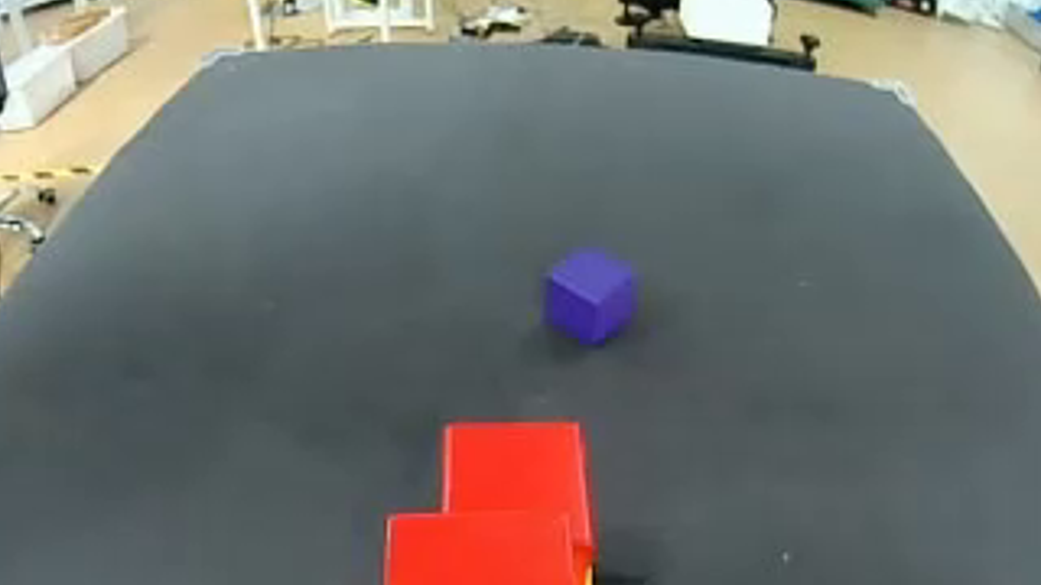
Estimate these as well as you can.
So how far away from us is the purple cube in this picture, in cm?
approx. 31.2 centimeters
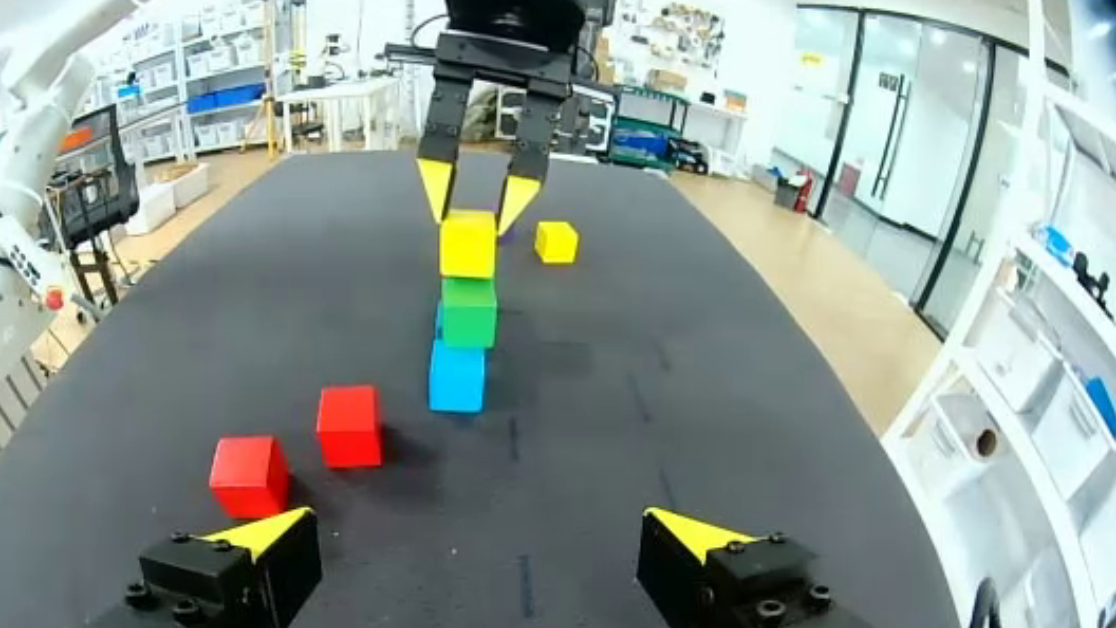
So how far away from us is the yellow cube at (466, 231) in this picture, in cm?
approx. 23.8 centimeters
